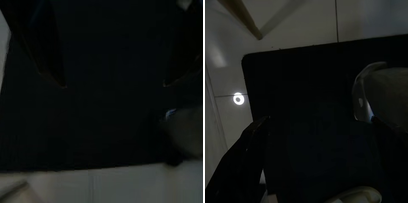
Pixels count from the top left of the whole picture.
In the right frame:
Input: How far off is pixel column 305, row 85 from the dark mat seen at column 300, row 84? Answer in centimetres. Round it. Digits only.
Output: 2
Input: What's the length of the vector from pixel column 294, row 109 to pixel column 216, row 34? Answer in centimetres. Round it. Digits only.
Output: 39
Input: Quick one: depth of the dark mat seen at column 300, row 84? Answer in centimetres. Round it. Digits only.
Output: 59
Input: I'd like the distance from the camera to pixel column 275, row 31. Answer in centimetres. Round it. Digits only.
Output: 57
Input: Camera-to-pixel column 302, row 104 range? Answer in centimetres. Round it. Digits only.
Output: 60
